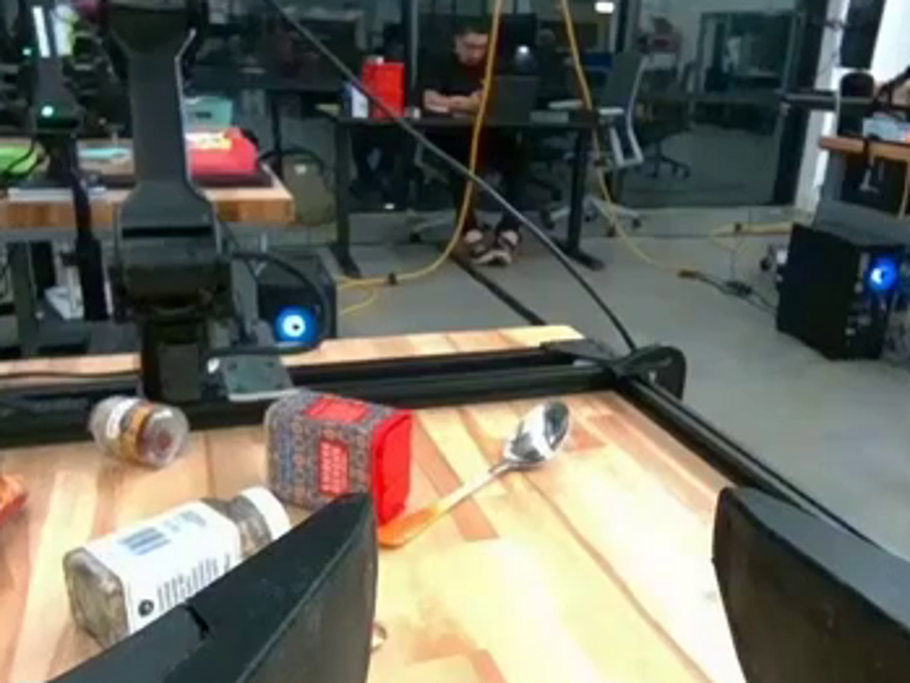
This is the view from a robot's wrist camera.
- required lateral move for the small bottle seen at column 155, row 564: Left
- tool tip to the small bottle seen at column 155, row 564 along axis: 259 mm
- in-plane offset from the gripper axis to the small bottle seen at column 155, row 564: Left: 171 mm; down: 166 mm
